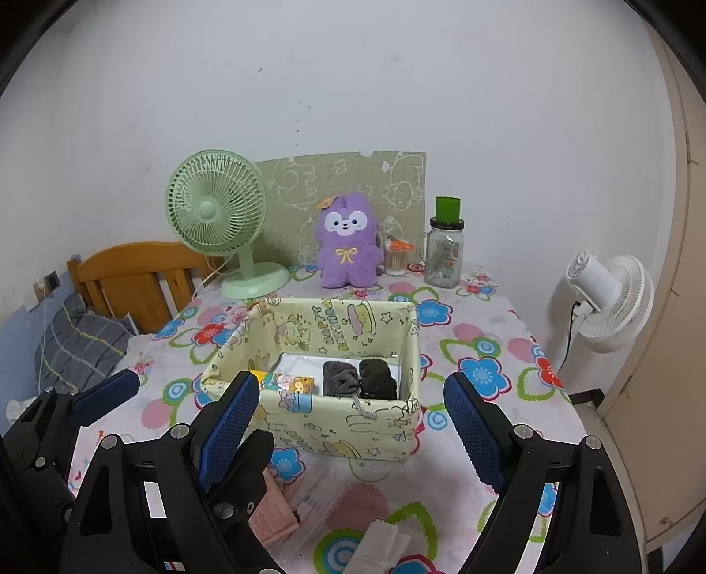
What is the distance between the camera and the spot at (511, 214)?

About 59.0 cm from the camera.

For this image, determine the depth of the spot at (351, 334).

I'd estimate 33.9 cm.

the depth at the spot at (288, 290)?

Its depth is about 58.7 cm.

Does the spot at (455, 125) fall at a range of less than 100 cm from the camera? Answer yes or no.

Yes

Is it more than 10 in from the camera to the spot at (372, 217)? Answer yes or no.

Yes

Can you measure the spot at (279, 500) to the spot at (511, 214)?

The distance is about 74.1 cm.

